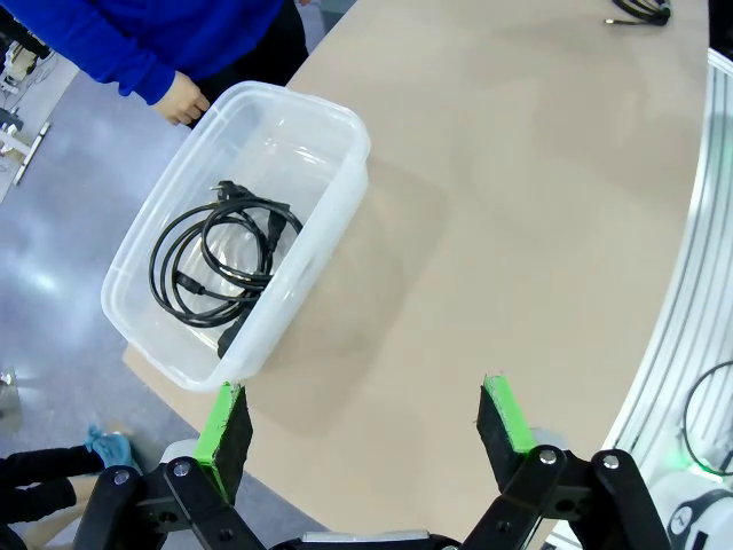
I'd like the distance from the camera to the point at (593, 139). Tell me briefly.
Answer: Estimated at 0.463 m.
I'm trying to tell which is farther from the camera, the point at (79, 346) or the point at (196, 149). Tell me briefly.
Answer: It's the point at (79, 346).
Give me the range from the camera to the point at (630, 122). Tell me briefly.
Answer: Roughly 0.457 m.
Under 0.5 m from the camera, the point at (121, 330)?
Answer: Yep
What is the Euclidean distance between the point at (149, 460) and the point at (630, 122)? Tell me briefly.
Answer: They're about 1.849 m apart.
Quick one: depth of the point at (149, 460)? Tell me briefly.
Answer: Somewhere near 1.440 m.
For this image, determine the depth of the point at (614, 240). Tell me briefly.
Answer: Roughly 0.429 m.
